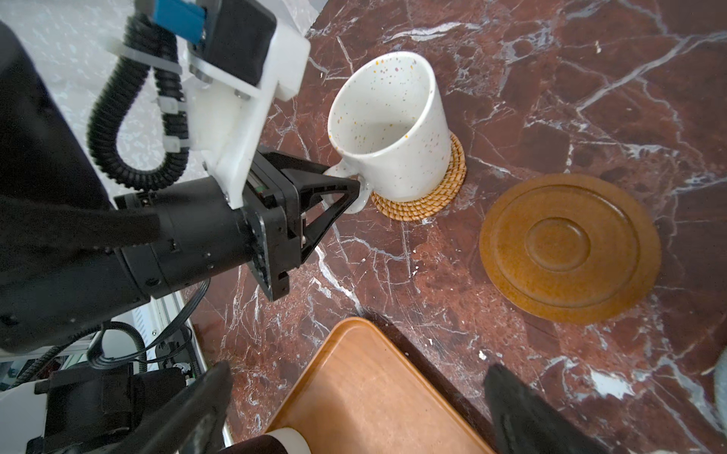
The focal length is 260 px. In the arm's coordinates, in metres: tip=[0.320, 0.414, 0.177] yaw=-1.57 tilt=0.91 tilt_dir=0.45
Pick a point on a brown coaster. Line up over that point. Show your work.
Brown coaster: at (570, 248)
Going straight down, the gripper lands at: (441, 341)
Gap right in the picture: about 0.106 m
Gap up in the picture: about 0.065 m
Picture right, in the arm's axes = (cos(yaw), sin(yaw)) = (cos(-1.57), sin(-1.57)) = (0.001, -1.000)
Picture up, in the arm's axes = (-sin(yaw), cos(yaw)) = (1.000, 0.001)
Move = gap right * picture right + gap up * picture up = 0.106 * (0.001, -1.000) + 0.065 * (1.000, 0.001) = (0.065, -0.106) m
Goal = tip + move = (0.320, 0.414) + (0.065, -0.106) = (0.385, 0.308) m
Length of the move = sqrt(0.065^2 + (-0.106)^2) = 0.124 m
Lined up before the move (within 0.02 m)? 0.124 >= 0.02, so no
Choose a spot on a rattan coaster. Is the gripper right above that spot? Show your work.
Rattan coaster: at (425, 204)
Going straight down, the gripper lands at: (441, 341)
Gap right in the picture: about 0.001 m
Gap up in the picture: about 0.121 m
Picture right, in the arm's axes = (cos(yaw), sin(yaw)) = (cos(-1.57), sin(-1.57)) = (0.001, -1.000)
Picture up, in the arm's axes = (-sin(yaw), cos(yaw)) = (1.000, 0.001)
Move = gap right * picture right + gap up * picture up = 0.001 * (0.001, -1.000) + 0.121 * (1.000, 0.001) = (0.121, -0.001) m
Goal = tip + move = (0.320, 0.414) + (0.121, -0.001) = (0.441, 0.413) m
Length of the move = sqrt(0.121^2 + (-0.001)^2) = 0.121 m
Lined up (within 0.02 m)? 0.121 >= 0.02, so no
